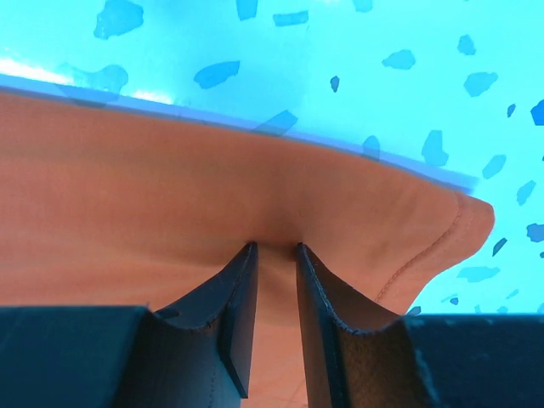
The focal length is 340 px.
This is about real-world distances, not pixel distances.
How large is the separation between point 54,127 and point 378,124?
112mm

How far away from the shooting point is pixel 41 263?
0.14m

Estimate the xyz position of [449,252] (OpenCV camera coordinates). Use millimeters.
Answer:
(85, 22, 167)

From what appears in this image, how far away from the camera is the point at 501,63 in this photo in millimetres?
116

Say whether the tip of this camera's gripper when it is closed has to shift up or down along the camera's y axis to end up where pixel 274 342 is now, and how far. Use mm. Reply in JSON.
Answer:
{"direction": "down", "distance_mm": 59}

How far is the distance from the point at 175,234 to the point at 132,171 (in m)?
0.03

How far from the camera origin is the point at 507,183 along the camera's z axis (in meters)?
0.15

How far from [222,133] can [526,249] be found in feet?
0.57

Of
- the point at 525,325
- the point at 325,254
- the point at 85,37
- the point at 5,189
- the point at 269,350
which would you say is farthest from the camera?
the point at 269,350

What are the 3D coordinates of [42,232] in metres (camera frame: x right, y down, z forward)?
(-0.092, 0.009, 0.129)

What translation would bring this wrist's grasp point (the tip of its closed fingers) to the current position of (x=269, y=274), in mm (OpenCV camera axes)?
(-3, 13, 10)

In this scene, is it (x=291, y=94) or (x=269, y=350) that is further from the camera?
(x=269, y=350)

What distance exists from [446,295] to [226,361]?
0.552ft

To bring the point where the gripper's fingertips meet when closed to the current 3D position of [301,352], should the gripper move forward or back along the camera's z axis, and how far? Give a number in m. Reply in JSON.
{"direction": "forward", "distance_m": 0.052}

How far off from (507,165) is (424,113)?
0.05 metres

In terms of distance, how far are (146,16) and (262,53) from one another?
3.5 cm

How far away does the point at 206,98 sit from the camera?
0.361 feet

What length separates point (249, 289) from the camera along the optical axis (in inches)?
4.46

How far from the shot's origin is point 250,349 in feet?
0.40

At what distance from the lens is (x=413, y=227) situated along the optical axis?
0.15m

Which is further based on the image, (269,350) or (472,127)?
(269,350)

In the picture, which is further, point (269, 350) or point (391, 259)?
point (269, 350)

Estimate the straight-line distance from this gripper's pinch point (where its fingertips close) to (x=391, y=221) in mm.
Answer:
53

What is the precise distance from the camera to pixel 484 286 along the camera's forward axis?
0.641 ft

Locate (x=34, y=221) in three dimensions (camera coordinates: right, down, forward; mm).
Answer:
(-93, 5, 126)

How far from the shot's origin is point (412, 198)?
0.474 feet

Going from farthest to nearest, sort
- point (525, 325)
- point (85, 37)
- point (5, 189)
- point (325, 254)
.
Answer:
point (325, 254), point (5, 189), point (85, 37), point (525, 325)
